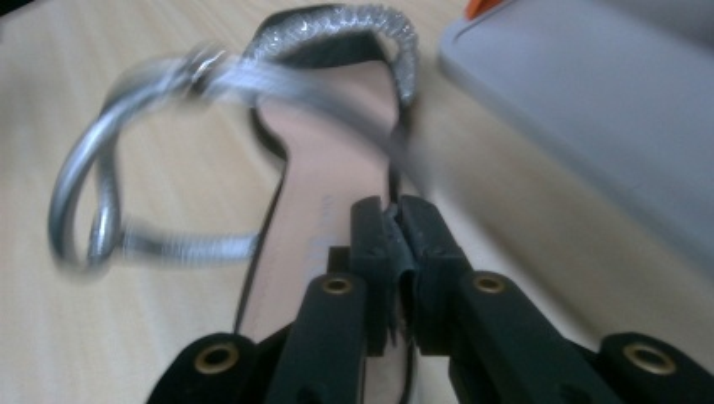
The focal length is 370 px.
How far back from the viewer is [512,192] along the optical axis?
16.7cm

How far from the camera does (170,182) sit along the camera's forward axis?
0.207 meters

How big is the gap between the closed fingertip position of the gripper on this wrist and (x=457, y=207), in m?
0.067

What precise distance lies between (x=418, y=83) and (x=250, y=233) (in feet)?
0.404

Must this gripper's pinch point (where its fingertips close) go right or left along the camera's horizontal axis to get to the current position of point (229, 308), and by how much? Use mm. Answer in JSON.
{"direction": "left", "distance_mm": 64}

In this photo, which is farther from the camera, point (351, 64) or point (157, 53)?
point (157, 53)

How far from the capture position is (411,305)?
0.266 ft

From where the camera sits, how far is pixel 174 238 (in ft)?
0.612

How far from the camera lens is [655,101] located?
17.2cm

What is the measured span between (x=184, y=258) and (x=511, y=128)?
0.175 m

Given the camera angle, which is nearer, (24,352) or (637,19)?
(24,352)

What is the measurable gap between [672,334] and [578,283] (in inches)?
1.28

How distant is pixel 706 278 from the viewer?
13.7cm

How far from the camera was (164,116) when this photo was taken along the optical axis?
237 millimetres

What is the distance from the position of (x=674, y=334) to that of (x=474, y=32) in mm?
172

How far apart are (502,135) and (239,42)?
0.635ft

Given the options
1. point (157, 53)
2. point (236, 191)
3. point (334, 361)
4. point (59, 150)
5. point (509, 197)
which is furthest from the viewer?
point (157, 53)

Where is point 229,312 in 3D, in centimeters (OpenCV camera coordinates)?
(-5.5, 4.8, 16.0)

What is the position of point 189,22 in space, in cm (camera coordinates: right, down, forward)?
(-13.3, -14.3, 29.0)

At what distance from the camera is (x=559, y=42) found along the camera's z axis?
0.199m

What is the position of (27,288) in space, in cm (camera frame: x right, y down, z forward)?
(-17.1, 4.5, 18.9)

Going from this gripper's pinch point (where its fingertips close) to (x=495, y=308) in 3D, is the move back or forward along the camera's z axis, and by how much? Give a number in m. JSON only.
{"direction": "back", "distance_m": 0.049}

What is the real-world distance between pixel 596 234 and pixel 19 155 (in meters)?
0.345

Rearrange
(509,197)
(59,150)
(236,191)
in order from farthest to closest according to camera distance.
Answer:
1. (59,150)
2. (236,191)
3. (509,197)

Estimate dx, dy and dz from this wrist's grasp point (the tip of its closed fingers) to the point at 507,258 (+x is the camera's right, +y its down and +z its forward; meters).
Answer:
(0.054, 0.017, 0.040)

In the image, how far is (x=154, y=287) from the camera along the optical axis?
17.5cm
